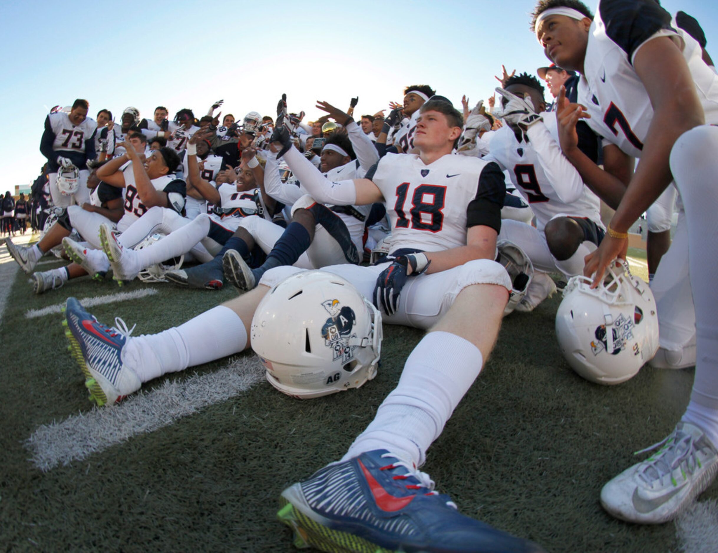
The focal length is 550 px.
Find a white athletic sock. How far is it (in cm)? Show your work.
Position in the image: (422, 397)
Opposite edges: (347, 459), (467, 340)
Size in the image = √((467 − 347)² + (459 − 340)²) = 169 px
Real size ≈ 29.7 cm
Depth = focal length × real size ÷ size in the image = 550 × 29.7 ÷ 169 = 96.7 cm
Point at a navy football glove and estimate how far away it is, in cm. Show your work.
Position in the image: (397, 280)
Opposite edges: (376, 307), (418, 253)
Size in the image = √((418 − 376)² + (307 − 253)²) = 68 px
Real size ≈ 18.5 cm
Depth = focal length × real size ÷ size in the image = 550 × 18.5 ÷ 68 = 149.6 cm
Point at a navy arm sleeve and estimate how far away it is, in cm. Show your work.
Position in the image: (487, 198)
Opposite edges: (482, 224), (496, 163)
Size in the image = √((496 − 482)² + (224 − 163)²) = 63 px
Real size ≈ 19.0 cm
Depth = focal length × real size ÷ size in the image = 550 × 19.0 ÷ 63 = 165.9 cm
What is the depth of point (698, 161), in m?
1.010
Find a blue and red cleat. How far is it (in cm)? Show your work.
Position in the image: (100, 355)
Opposite edges: (71, 298), (121, 399)
Size in the image = √((121 − 71)² + (399 − 298)²) = 113 px
Real size ≈ 24.9 cm
Depth = focal length × real size ÷ size in the image = 550 × 24.9 ÷ 113 = 121.2 cm
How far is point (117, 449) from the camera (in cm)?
107.2
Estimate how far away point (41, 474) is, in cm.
100.3
